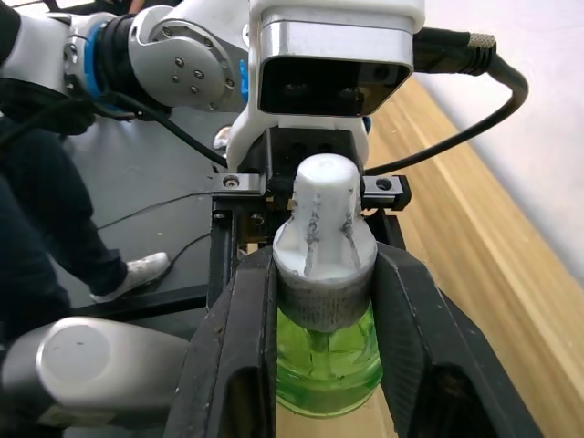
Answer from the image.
the green liquid bottle @ (329, 371)/the white cap @ (325, 248) farther from lens	green liquid bottle
the white cap @ (325, 248) length estimate (centimeters)	4
